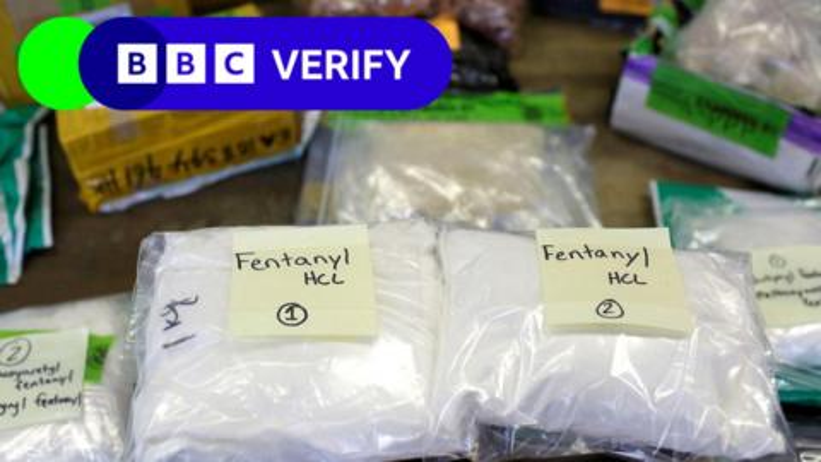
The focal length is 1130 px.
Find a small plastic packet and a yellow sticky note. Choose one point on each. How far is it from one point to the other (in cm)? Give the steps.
Small plastic packet: at (450, 175), depth ≈ 79.0 cm
Yellow sticky note: at (613, 281), depth ≈ 58.2 cm
Difference in the image plane ≈ 10.0 cm
Depth difference = 79.0 − 58.2 = 20.8 cm
Straight-line distance = √(difference in the image plane² + depth difference²) = √(10.0² + 20.8²) = 23.1 cm
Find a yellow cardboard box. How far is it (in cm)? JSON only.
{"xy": [165, 146], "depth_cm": 75.5}
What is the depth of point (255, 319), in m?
0.564
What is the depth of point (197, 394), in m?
0.552
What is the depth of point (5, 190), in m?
0.762
